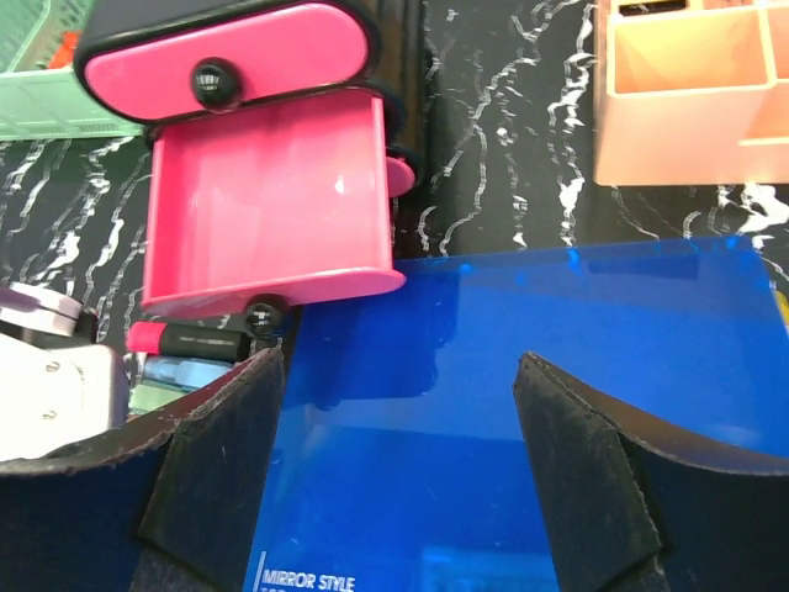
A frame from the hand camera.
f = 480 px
Query: Which object has less sideways clearance from the picture's left border, the knob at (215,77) or the translucent blue folder?
Result: the knob
Query: To grab the knob, should the gripper head left or right in the camera's view?
Result: left
Query: Pulling a blind down over this picture from the top, which disappears first: the knob or the translucent blue folder?
Result: the knob
